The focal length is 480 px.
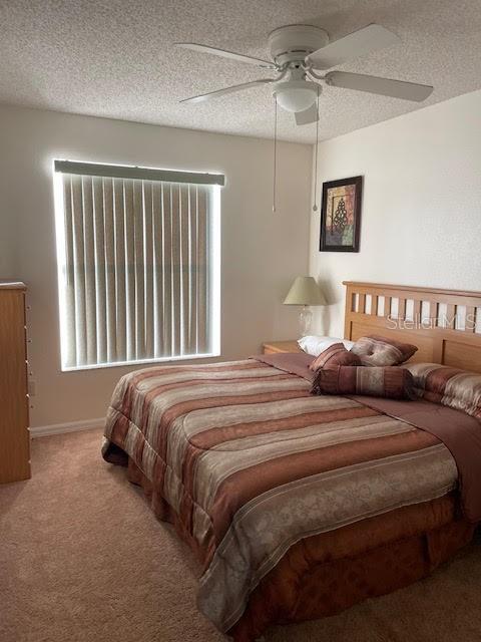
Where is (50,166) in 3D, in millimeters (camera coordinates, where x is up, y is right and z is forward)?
(1133, -1390, 3539)

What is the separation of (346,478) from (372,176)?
8.87 ft

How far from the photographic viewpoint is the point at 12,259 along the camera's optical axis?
3.50 m

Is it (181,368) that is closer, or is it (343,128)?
(181,368)

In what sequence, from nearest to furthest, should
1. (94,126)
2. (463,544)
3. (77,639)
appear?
(77,639), (463,544), (94,126)

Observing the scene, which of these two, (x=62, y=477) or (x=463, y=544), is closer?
(x=463, y=544)

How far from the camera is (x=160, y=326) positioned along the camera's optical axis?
13.4ft

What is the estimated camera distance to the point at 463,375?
261cm

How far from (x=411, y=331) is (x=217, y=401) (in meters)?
1.62

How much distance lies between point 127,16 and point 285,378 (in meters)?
2.11

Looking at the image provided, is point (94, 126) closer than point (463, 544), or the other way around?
point (463, 544)

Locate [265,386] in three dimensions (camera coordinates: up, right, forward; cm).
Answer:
(-39, 15, 289)

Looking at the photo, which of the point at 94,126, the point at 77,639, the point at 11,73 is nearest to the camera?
the point at 77,639

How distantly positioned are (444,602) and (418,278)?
2.11m

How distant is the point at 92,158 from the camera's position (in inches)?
144

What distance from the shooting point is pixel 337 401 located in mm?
2652

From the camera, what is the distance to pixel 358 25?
2168mm

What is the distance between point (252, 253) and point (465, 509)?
2824 mm

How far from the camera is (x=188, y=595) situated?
203cm

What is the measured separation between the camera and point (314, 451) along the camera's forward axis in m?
1.98

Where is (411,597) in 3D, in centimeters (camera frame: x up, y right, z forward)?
(-115, 71, 201)

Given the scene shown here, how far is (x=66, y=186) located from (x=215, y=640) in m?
3.11

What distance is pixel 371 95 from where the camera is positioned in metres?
3.08
